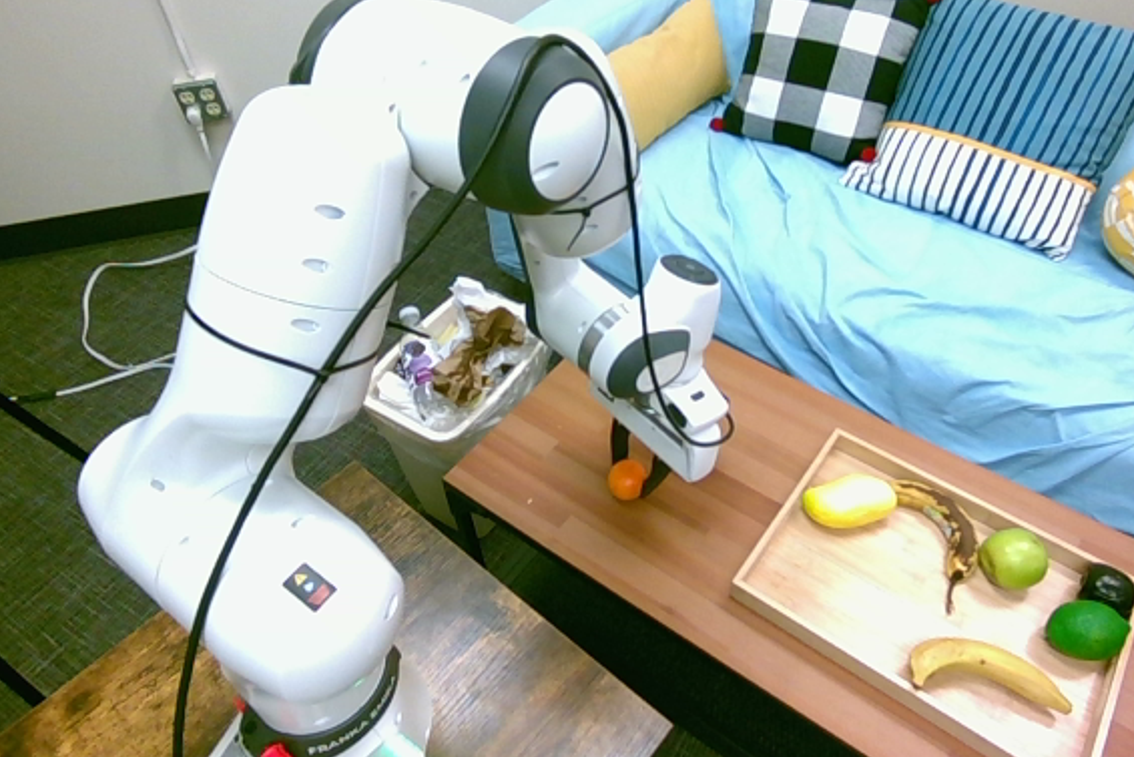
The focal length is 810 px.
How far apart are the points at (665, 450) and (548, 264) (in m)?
0.324
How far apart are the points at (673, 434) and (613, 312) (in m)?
0.208
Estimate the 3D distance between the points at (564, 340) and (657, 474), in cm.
26.8
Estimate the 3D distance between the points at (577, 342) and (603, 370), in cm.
4.3
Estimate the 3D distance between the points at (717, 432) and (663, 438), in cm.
7.2
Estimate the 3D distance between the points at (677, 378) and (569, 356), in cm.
12.1
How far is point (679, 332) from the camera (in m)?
0.863
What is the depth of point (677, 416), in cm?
94.9
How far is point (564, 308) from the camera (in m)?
0.872
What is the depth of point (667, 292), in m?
0.866
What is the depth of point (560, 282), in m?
0.842
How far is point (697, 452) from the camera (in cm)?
95.9
